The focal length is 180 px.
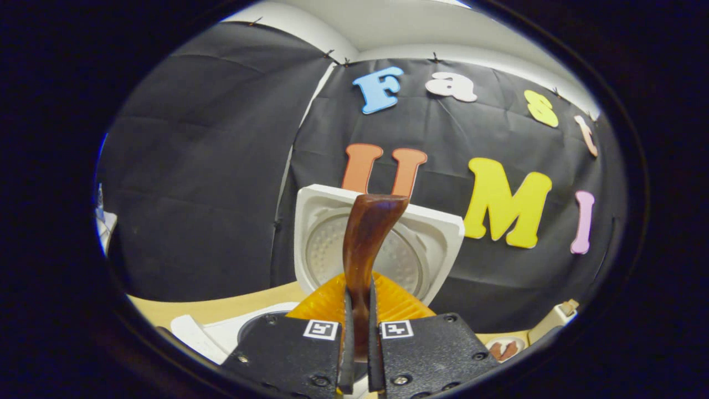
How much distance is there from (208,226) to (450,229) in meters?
0.942

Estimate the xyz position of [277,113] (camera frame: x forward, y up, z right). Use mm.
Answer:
(727, 507, -394)

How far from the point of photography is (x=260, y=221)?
756 mm

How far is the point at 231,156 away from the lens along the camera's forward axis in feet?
2.273

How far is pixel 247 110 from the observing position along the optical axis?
2.246 ft

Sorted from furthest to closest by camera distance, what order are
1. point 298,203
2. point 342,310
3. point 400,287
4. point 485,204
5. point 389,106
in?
point 389,106, point 485,204, point 298,203, point 400,287, point 342,310

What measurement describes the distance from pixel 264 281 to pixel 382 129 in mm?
1006

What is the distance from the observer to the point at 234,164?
0.698 m

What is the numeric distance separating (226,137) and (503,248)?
128.9 cm

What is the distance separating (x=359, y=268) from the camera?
3.92 inches

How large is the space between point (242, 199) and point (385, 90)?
0.906 m

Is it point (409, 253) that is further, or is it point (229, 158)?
point (229, 158)

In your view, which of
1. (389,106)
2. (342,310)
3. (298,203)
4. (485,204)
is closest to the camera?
(342,310)

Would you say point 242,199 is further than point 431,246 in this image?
Yes

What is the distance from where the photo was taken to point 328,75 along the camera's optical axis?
0.860m

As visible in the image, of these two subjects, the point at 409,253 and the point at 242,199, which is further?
the point at 242,199

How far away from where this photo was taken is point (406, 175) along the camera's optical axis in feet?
1.992

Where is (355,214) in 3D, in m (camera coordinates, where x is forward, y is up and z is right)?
(0.095, -0.007, -0.001)

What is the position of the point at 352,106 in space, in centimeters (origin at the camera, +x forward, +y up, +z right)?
(76.1, 53.4, -2.1)

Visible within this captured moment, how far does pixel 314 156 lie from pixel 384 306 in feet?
2.574

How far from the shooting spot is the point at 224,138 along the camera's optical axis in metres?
0.657

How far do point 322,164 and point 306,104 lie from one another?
47.0 cm

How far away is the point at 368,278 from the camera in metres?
0.105
